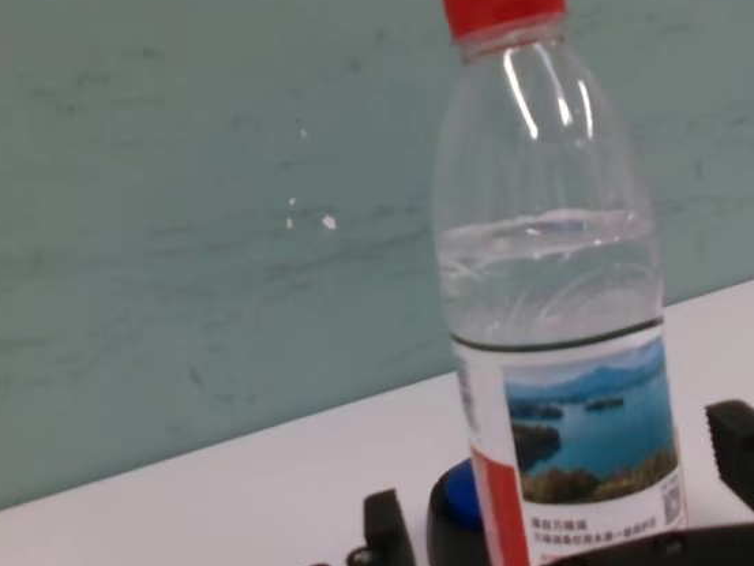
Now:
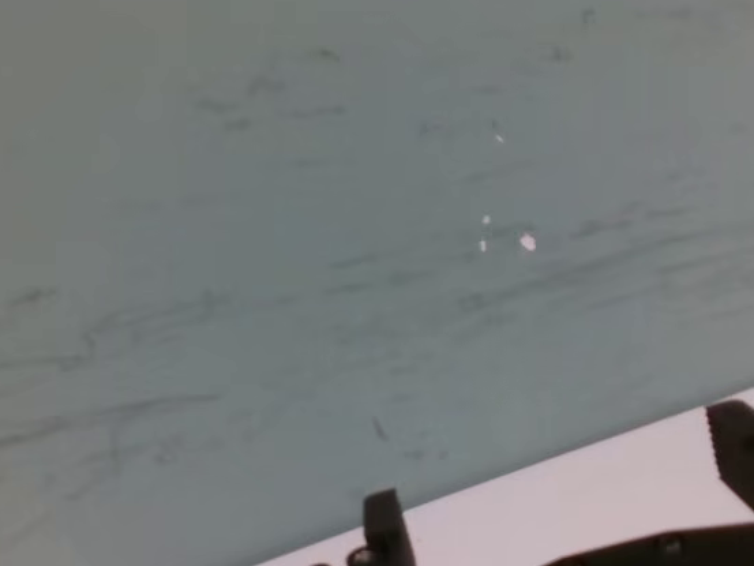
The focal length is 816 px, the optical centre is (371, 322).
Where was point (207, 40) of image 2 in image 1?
[41, 35]
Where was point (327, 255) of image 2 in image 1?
[149, 225]
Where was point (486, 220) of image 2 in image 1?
[291, 202]
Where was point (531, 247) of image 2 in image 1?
[332, 226]
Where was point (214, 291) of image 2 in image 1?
[45, 250]
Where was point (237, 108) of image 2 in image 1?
[67, 95]
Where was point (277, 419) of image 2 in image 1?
[101, 363]
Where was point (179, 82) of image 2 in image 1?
[15, 70]
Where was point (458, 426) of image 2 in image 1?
[265, 375]
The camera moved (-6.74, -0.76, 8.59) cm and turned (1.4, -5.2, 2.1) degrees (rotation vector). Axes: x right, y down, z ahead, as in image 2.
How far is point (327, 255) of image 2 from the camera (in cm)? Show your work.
In image 1: (149, 225)
Lens distortion: small
Without the rotation = (149, 225) rotated by (-1.4, 5.2, -2.1) degrees = (224, 254)
Parallax in x = 224 - 327 = -103 px
Pixels from centre = 224 - 371 = -147 px
Depth = (focal length * move right - pixels from centre * move ahead) / parallax = (816 * (-6.74) - (-147) * 8.59) / (-103) = (-5499.84 - (-1262.73)) / (-103) = -4237.11 / (-103) = 41.1 cm
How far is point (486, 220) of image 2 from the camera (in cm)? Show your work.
In image 1: (291, 202)
Lens distortion: small
Without the rotation = (291, 202) rotated by (-1.4, 5.2, -2.1) degrees = (362, 224)
Parallax in x = 362 - 486 = -124 px
Pixels from centre = 362 - 371 = -9 px
Depth = (focal length * move right - pixels from centre * move ahead) / parallax = (816 * (-6.74) - (-9) * 8.59) / (-124) = (-5499.84 - (-77.31)) / (-124) = -5422.53 / (-124) = 43.7 cm
